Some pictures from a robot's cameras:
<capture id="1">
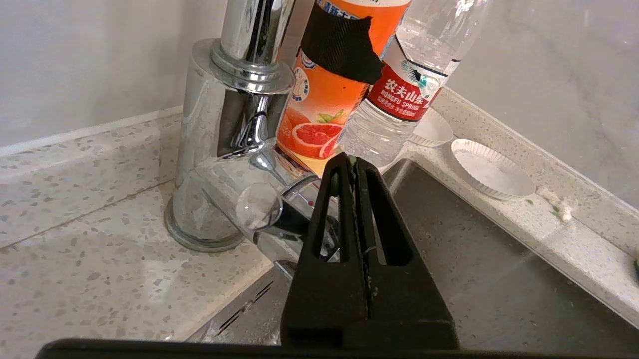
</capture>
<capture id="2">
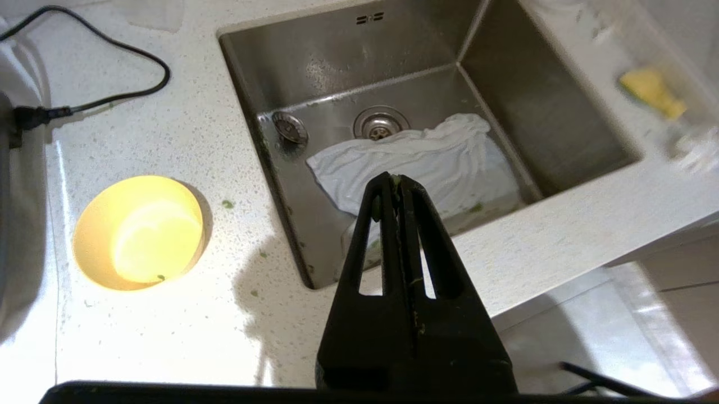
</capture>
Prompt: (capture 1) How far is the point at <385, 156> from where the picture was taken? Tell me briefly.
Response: 364 mm or so.

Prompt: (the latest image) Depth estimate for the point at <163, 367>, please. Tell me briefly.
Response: 347 mm or so.

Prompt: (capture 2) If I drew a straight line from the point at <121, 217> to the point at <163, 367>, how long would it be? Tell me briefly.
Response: Estimated: 166 mm.

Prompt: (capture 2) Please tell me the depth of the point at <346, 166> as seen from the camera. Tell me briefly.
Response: Approximately 611 mm.

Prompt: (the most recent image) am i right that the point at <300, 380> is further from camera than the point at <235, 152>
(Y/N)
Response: N

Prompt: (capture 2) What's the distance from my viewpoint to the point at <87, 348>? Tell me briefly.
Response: Close to 350 mm.

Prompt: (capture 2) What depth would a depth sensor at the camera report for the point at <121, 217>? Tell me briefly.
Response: I'd say 391 mm.

